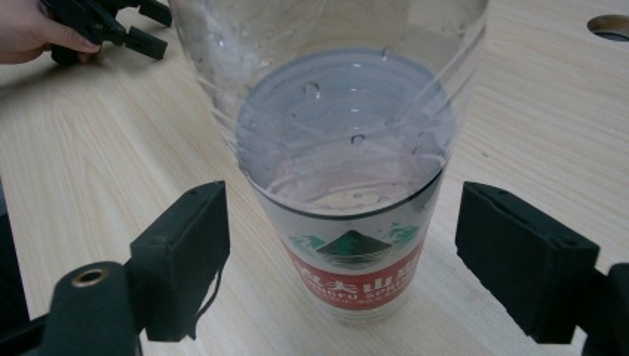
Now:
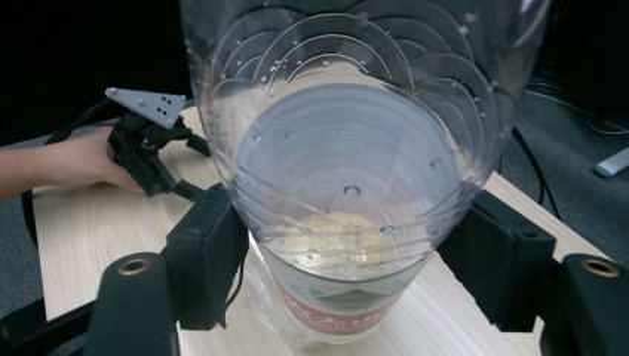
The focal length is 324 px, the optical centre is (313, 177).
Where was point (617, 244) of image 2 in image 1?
out of view
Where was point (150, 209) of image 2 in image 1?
[108, 77]
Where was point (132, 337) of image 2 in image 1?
on the gripper
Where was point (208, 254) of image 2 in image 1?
on the gripper
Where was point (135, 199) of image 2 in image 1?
[92, 73]
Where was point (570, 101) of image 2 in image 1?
out of view
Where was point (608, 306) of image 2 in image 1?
on the gripper
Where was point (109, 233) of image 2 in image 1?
[65, 104]
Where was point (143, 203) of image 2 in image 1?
[100, 74]
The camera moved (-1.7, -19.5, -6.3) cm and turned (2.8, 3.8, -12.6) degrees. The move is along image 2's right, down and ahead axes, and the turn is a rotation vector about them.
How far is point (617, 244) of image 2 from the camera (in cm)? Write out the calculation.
Same point in image 1: out of view, so can't triangulate
Estimated depth ≈ 116.0 cm
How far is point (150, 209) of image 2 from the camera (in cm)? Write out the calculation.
Same point in image 1: (108, 77)
Lens distortion: small
Without the rotation = (108, 77) rotated by (-2.8, -3.8, 12.6) degrees = (107, 45)
Shift in y = 45 - 209 = -164 px
Pixels from centre = 45 - 177 = -132 px
Depth = (focal length · move down - pixels from centre · move ahead) / shift = (324 · (-19.5) - (-132) · (-6.3)) / (-164) = (-6318 - 831.6) / (-164) = -7149.6 / (-164) = 43.6 cm
